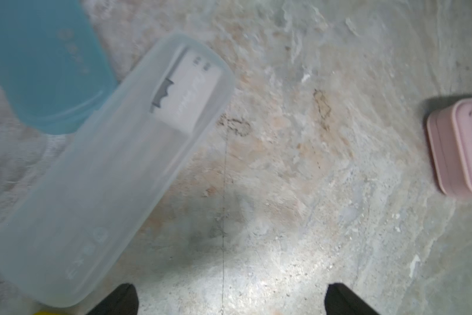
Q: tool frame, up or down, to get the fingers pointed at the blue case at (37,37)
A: up
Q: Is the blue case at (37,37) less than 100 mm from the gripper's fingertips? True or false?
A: False
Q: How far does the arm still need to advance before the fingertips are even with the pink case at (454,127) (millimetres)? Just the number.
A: 124
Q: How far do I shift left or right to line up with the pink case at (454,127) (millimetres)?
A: right: 209
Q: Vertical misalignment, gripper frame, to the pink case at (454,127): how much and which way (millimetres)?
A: up: 44
